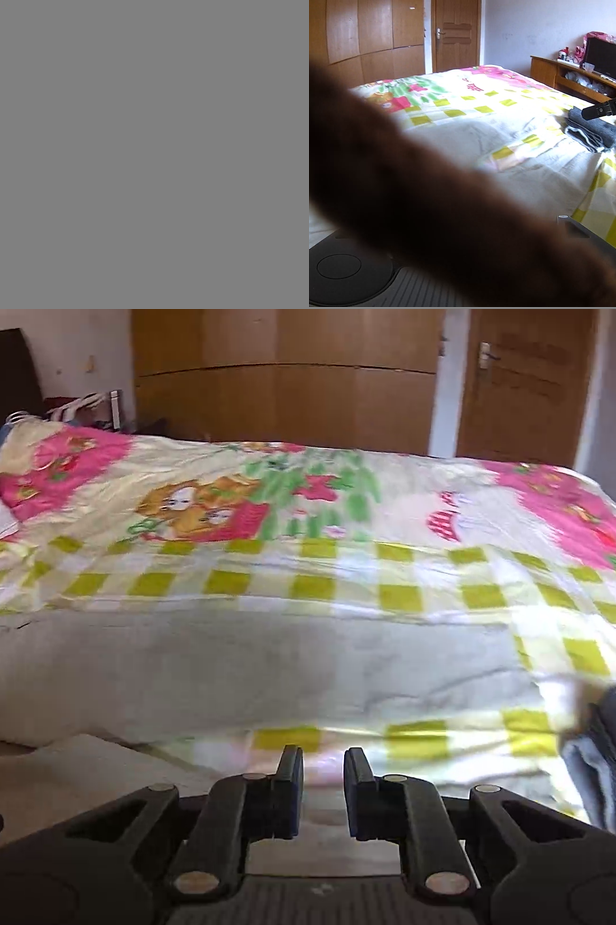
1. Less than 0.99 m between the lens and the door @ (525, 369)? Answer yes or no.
No.
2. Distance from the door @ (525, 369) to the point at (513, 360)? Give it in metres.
About 0.10 m.
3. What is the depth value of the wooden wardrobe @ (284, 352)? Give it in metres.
About 1.95 m.
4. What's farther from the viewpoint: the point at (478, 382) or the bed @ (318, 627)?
The point at (478, 382).
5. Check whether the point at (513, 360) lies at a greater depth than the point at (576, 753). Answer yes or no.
Yes.
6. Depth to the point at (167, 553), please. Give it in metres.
About 0.64 m.
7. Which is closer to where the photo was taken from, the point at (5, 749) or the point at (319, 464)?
The point at (5, 749).
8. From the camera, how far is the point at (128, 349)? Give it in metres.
About 1.97 m.
